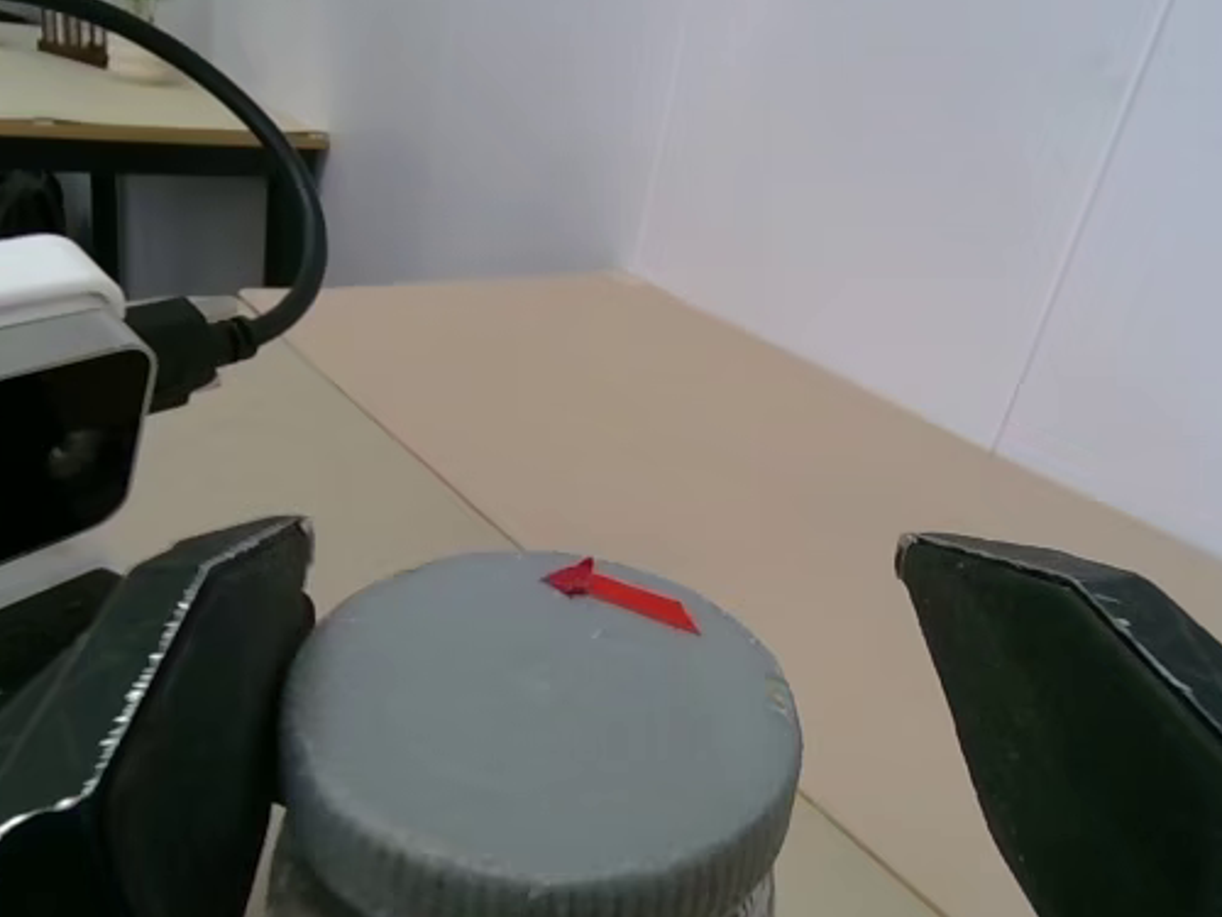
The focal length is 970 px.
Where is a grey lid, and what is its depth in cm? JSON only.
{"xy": [519, 756], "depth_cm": 7.5}
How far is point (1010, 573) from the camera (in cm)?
8.2
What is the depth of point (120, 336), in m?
0.150
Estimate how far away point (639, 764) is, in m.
0.076
